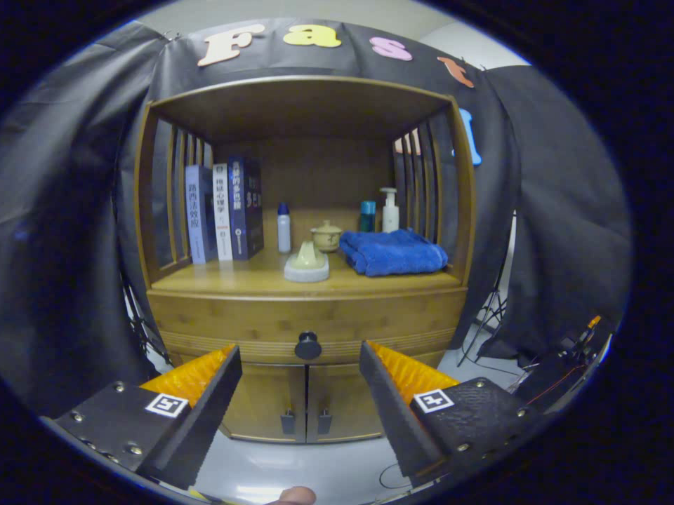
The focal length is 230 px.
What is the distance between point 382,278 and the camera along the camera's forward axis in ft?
1.231

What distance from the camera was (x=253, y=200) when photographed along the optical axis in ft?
1.760

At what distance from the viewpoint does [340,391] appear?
358mm

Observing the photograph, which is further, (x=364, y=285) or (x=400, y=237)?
(x=400, y=237)

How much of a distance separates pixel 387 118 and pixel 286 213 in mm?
367

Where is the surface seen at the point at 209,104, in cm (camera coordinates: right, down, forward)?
(-21.9, -32.6, 29.2)

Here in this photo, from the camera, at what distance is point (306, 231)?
2.165 feet

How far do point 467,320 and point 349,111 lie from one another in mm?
1102

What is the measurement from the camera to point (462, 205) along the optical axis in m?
0.342

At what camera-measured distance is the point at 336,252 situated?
0.570 metres

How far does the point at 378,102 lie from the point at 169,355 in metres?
0.685

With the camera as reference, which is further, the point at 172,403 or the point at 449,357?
the point at 449,357

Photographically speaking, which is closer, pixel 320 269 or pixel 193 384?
pixel 193 384

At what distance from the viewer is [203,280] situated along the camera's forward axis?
0.335 meters

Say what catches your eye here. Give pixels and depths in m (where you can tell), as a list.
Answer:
- round dark knob [307, 346]: 0.284 m
- folded blue towel [391, 252]: 0.381 m
- countertop [213, 279]: 0.345 m
- stand [490, 315]
- small white bottle [284, 228]: 0.546 m
- pale round dish [307, 266]: 0.357 m

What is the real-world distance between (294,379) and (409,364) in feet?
1.019

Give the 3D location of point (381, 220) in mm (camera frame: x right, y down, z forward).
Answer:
(131, -106, 657)

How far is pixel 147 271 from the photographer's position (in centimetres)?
28.1
